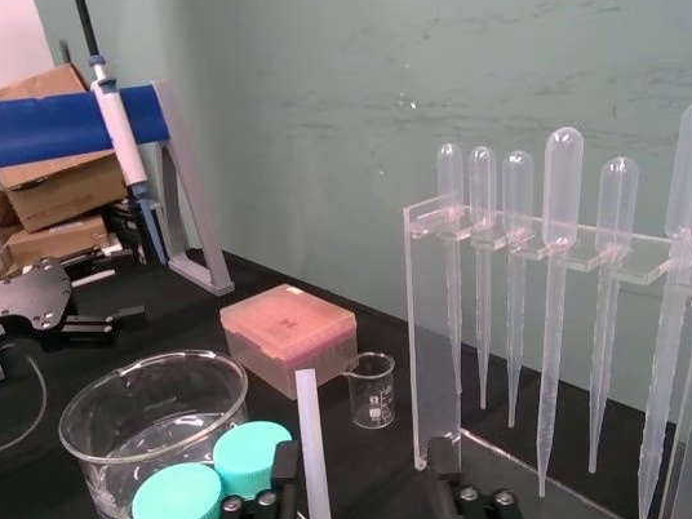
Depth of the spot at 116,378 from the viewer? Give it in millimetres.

It's 280 millimeters away.

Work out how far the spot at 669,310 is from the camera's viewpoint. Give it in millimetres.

It's 205 millimeters away.

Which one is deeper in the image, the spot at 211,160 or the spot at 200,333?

The spot at 211,160 is further away.

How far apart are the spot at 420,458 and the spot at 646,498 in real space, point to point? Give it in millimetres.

That's roughly 142 millimeters.

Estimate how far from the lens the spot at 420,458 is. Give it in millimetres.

It's roughly 345 millimeters from the lens.

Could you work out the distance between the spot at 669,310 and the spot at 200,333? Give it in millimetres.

Close to 469 millimeters.

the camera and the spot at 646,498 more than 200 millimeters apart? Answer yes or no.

yes

